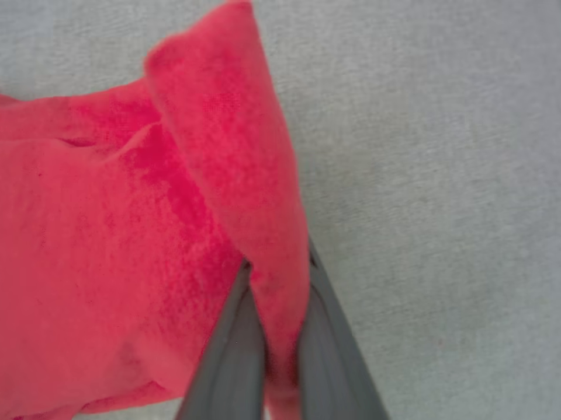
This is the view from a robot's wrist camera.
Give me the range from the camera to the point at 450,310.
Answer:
about 14.9 centimeters
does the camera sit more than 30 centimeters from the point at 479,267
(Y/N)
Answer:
N
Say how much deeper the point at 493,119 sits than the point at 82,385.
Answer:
about 2.2 centimeters
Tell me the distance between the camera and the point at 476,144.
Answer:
about 15.3 centimeters
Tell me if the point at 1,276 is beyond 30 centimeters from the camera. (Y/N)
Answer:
N
